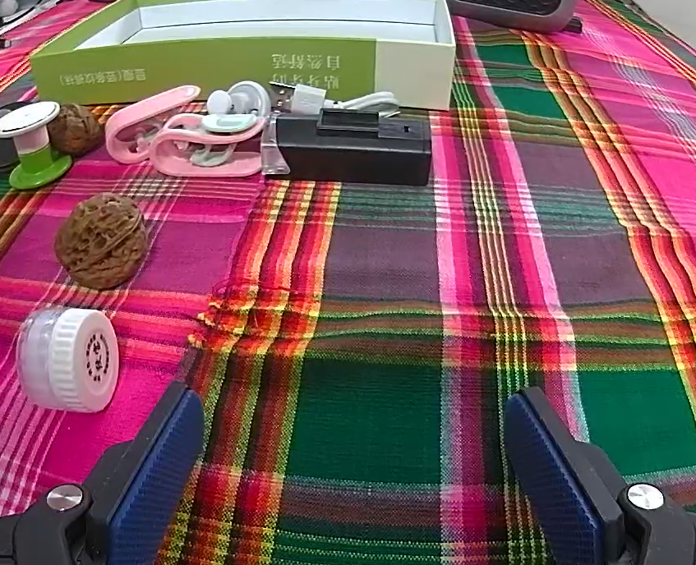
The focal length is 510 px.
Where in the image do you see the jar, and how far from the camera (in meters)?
[69,359], 0.106 meters

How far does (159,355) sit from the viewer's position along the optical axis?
0.448 feet

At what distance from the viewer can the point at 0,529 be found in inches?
2.51

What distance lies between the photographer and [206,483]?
0.362 ft

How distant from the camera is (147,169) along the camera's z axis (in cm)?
20.5

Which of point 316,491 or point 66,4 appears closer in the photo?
point 316,491

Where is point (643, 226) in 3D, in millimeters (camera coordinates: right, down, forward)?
(116, -21, 174)

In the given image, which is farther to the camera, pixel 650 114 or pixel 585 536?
pixel 650 114

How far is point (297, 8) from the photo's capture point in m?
0.332

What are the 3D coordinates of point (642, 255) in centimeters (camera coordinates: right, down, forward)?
(10.9, -0.9, 16.5)

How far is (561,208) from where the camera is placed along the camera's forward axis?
0.609ft

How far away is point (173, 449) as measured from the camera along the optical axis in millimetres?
95

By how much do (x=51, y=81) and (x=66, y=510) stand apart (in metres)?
0.264

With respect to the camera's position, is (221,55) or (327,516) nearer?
(327,516)

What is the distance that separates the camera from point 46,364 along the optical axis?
0.347 feet

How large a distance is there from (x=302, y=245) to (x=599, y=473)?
120 mm

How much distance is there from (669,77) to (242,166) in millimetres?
324

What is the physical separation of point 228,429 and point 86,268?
0.229ft
